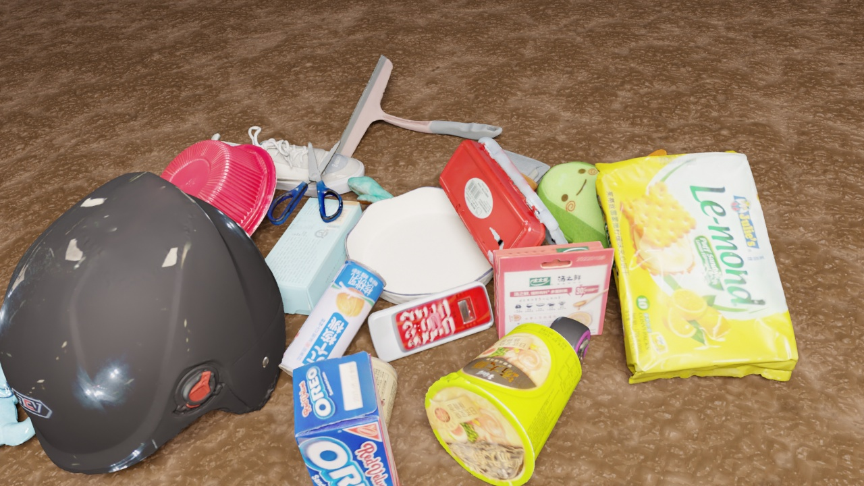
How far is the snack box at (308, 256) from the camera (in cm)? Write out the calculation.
Opposite edges: (358, 203), (284, 311)
Physical size ≈ 16.5 cm
Size in the image = sqrt((358 - 284)^2 + (311 - 203)^2) = 131 px
Focal length ≈ 620 px
Depth = focal length * physical size / size in the image = 620 * 16.5 / 131 = 78.1 cm
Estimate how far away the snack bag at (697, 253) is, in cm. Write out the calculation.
Opposite edges: (678, 154), (714, 376)
Physical size ≈ 23.0 cm
Size in the image = sqrt((714 - 678)^2 + (376 - 154)^2) = 225 px
Depth = focal length * physical size / size in the image = 620 * 23.0 / 225 = 63.4 cm
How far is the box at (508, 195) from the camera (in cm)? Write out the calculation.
Opposite edges: (465, 140), (532, 247)
Physical size ≈ 15.2 cm
Size in the image = sqrt((532 - 465)^2 + (247 - 140)^2) = 126 px
Depth = focal length * physical size / size in the image = 620 * 15.2 / 126 = 74.8 cm
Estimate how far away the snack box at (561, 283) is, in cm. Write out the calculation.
Opposite edges: (494, 286), (609, 286)
Physical size ≈ 12.1 cm
Size in the image = 609 - 494 = 115 px
Depth = focal length * physical size / size in the image = 620 * 12.1 / 115 = 65.2 cm
